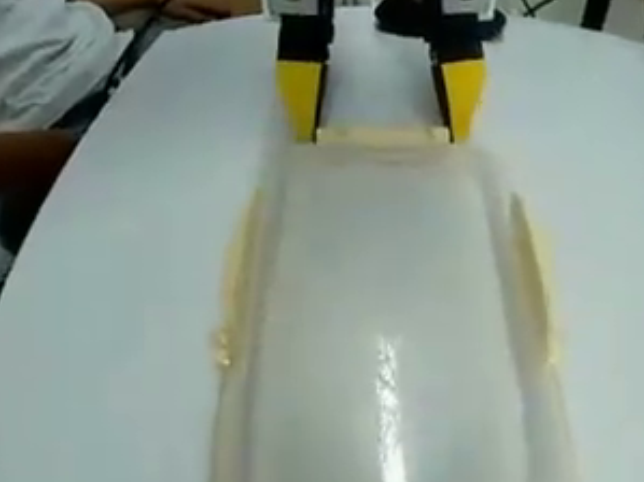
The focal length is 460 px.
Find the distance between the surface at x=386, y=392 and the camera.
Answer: About 14.3 cm.
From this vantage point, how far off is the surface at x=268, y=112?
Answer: About 26.1 cm.
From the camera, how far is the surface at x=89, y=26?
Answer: About 63.1 cm.
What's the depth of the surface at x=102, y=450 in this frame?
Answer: About 13.8 cm.
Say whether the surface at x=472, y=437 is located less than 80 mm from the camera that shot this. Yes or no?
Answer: No.
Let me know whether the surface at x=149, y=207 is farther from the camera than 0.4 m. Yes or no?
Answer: No.
